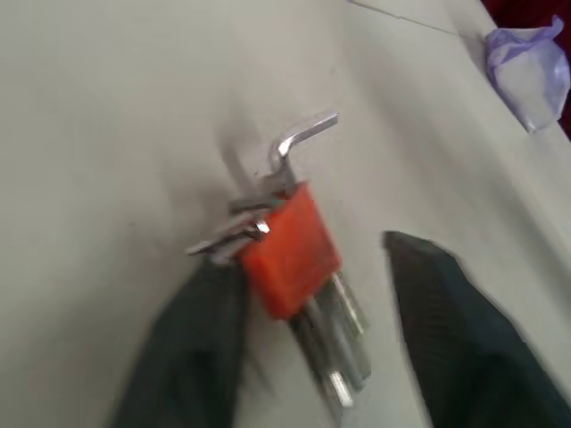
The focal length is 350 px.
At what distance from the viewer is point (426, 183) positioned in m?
0.193

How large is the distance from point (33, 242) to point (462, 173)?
0.231 metres

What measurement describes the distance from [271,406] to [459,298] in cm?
5.4

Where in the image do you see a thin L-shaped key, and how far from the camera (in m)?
[303, 134], 0.122 m

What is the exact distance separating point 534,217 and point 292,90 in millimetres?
237

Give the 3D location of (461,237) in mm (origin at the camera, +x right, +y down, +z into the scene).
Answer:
(97, 12, 192)

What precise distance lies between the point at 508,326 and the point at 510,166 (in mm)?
278

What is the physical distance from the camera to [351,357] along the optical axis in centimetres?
10.1

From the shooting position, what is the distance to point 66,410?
0.068 meters

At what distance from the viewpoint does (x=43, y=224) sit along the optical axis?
0.259 ft

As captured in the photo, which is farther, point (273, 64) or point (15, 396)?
point (273, 64)

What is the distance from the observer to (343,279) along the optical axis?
4.63 inches

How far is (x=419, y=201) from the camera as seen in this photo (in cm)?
18.1

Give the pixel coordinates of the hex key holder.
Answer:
(291,244)

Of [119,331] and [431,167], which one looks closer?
[119,331]

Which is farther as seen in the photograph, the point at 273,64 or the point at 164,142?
the point at 273,64

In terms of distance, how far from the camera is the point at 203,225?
0.338 feet

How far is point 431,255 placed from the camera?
8.0cm

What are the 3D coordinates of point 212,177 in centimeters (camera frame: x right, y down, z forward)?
(-2.3, -1.2, 11.2)
